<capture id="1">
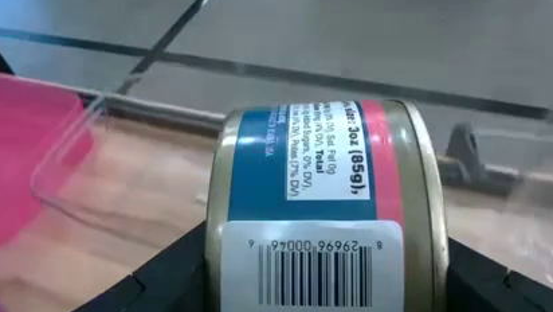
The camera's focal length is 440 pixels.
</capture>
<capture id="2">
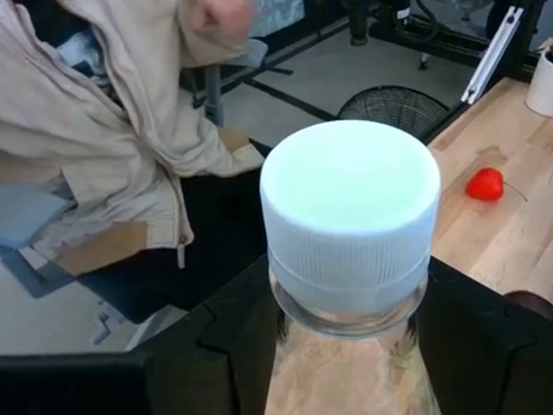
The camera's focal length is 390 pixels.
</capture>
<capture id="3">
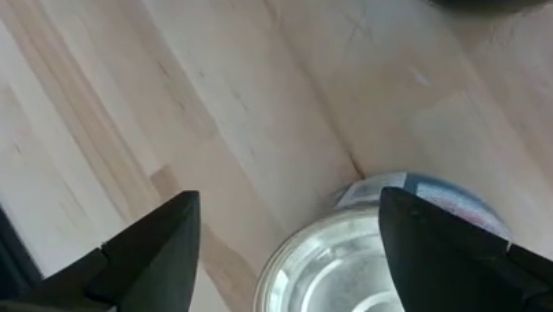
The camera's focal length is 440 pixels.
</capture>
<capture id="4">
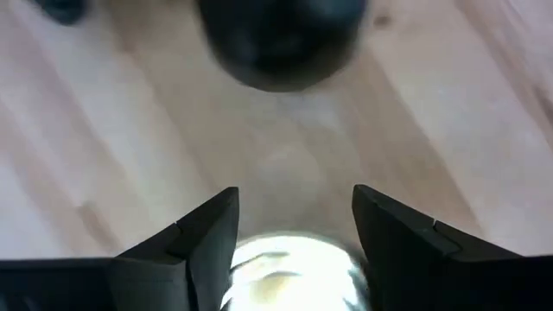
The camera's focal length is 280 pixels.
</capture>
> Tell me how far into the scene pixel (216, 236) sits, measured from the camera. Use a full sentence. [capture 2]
Seen from the camera, pixel (216, 236) lies at a depth of 0.707 metres.
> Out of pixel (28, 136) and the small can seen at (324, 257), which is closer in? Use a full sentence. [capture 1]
From the camera's viewpoint, the closer of pixel (28, 136) and the small can seen at (324, 257) is the small can seen at (324, 257).
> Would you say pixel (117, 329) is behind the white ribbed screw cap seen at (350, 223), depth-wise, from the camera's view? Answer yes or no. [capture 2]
Yes
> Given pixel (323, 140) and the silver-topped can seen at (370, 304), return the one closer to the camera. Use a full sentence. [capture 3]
Between pixel (323, 140) and the silver-topped can seen at (370, 304), the one more in the foreground is the silver-topped can seen at (370, 304).
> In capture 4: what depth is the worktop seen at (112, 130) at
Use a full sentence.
The worktop seen at (112, 130) lies at roughly 0.149 metres from the camera.
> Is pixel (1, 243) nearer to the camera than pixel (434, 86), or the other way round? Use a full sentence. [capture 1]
Between pixel (1, 243) and pixel (434, 86), the nearer to the camera turns out to be pixel (1, 243).
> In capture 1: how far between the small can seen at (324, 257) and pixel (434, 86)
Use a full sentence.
distance from the small can seen at (324, 257) to pixel (434, 86) is roughly 1.939 metres
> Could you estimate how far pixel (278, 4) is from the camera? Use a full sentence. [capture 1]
From where the picture was taken, pixel (278, 4) is about 2.414 metres away.
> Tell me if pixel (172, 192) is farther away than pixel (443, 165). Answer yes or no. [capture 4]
Yes
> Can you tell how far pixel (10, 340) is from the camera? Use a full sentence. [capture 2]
The distance from the camera to pixel (10, 340) is 1.195 metres.
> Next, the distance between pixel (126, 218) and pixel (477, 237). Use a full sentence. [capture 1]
The distance separating pixel (126, 218) and pixel (477, 237) is roughly 0.359 metres.
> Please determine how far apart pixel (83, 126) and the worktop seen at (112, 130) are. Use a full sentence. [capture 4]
From pixel (83, 126) to the worktop seen at (112, 130) it is 0.020 metres.
